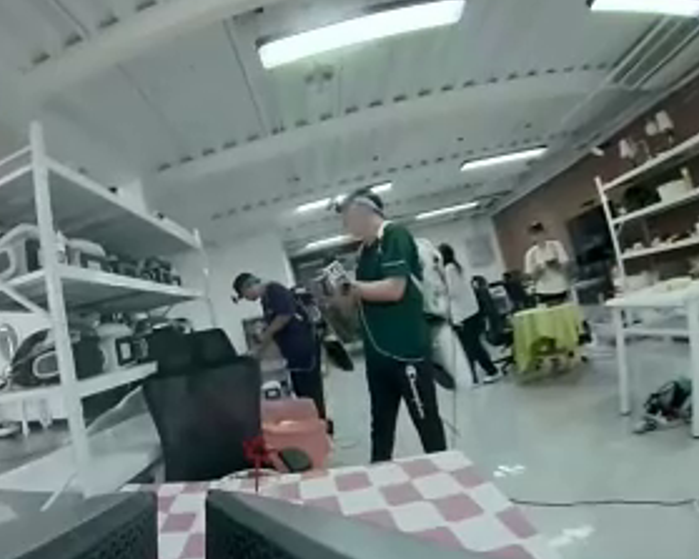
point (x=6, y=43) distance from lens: 4 ft
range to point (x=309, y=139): 12 ft
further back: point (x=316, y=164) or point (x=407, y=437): point (x=316, y=164)
